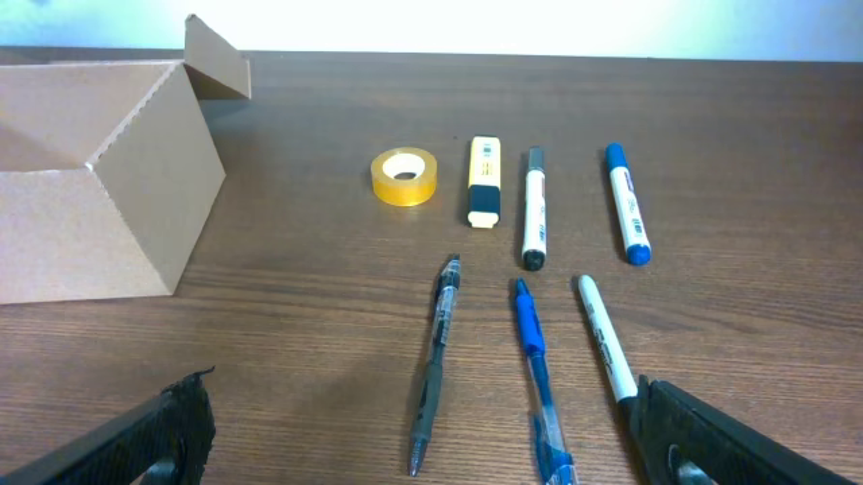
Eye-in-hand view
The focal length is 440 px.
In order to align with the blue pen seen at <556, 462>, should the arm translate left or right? right
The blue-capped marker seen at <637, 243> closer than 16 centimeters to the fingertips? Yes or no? no
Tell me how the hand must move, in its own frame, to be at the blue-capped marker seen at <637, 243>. 14.2 centimeters to the right / 5.4 centimeters down / 20.0 centimeters forward
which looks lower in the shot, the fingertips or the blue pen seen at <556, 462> the blue pen seen at <556, 462>
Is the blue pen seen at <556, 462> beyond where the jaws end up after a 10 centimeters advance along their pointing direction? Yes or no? no
